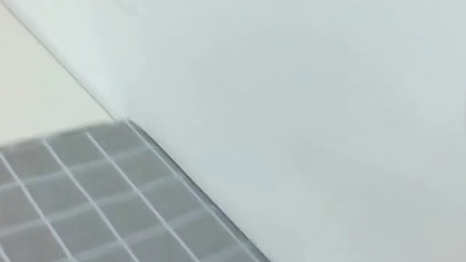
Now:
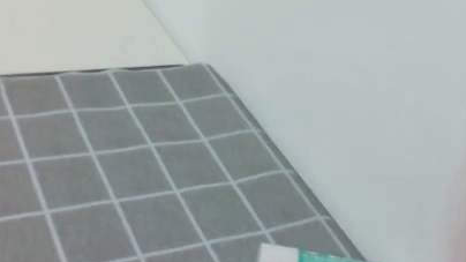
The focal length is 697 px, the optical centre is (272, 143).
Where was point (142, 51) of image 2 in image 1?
[68, 114]
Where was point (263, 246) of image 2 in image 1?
out of view
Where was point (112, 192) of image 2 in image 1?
[68, 251]
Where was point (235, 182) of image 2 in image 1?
[169, 225]
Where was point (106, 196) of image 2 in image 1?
[64, 256]
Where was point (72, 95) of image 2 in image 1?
[15, 168]
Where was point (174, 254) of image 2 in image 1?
out of view
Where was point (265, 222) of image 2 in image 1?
[199, 257]
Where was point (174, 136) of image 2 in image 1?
[112, 192]
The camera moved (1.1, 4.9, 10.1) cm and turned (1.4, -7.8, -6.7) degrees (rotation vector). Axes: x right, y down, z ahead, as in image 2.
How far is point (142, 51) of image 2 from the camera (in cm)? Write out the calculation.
Same point in image 1: (68, 114)
Lens distortion: small
With the camera's turn undone = (68, 114) rotated by (-1.4, 7.8, 6.7) degrees = (171, 114)
Disparity in y = 114 - 51 = 63 px
Pixels from centre = 114 - 143 = -29 px
Depth = (focal length * move down - pixels from centre * move ahead) / disparity = (697 * 4.9 - (-29) * 10.1) / 63 = (3415.3 - (-292.9)) / 63 = 3708.2 / 63 = 58.9 cm
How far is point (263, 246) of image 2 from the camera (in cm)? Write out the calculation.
Same point in image 1: out of view, so can't triangulate
Depth: about 40.3 cm
